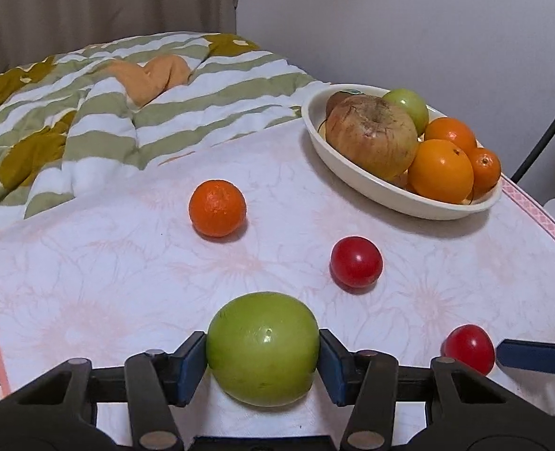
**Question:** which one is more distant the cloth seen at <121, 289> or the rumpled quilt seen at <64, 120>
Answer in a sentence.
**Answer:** Ranking the cloth seen at <121, 289> and the rumpled quilt seen at <64, 120> by depth, the farther comes out as the rumpled quilt.

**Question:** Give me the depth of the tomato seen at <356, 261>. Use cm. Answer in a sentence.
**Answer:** From the lens, the tomato seen at <356, 261> is about 20.2 centimeters away.

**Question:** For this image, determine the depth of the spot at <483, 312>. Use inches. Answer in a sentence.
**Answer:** Seen from the camera, the spot at <483, 312> lies at a depth of 8.5 inches.

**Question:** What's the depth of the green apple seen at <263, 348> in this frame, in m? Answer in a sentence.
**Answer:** Looking through the camera, the green apple seen at <263, 348> is about 0.126 meters away.

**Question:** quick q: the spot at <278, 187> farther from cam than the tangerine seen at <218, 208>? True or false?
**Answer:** True.

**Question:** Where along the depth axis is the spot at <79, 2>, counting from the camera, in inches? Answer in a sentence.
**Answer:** From where the picture was taken, the spot at <79, 2> is about 35.4 inches away.

